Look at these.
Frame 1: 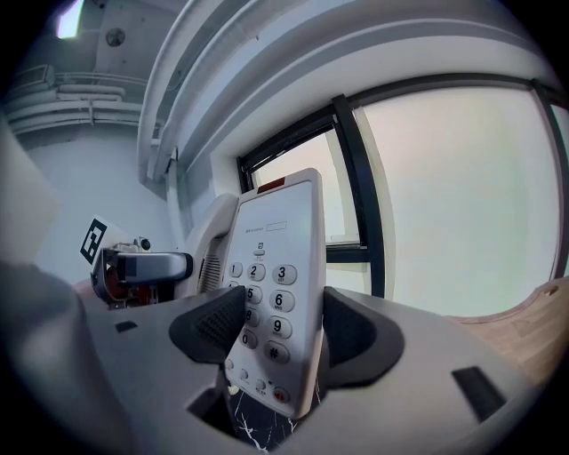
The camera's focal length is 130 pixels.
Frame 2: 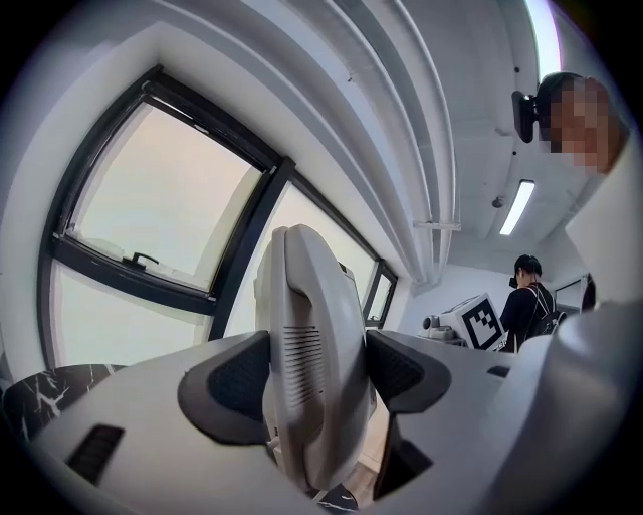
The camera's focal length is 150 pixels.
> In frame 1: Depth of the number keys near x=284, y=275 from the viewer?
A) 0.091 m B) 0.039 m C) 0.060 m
A
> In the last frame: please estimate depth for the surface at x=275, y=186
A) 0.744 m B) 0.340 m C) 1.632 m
A
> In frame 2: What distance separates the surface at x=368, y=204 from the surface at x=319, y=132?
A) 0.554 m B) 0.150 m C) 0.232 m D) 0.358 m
A
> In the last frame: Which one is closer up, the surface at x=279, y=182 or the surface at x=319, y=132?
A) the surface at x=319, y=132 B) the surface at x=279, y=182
A
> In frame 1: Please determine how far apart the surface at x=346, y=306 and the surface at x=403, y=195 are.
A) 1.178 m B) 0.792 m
B
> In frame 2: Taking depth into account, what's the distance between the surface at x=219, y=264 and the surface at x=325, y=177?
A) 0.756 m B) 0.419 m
A
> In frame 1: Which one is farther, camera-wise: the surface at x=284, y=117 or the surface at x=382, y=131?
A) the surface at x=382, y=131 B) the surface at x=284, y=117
B
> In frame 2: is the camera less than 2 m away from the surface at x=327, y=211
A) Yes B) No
A
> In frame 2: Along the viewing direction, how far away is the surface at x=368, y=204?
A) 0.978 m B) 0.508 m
A
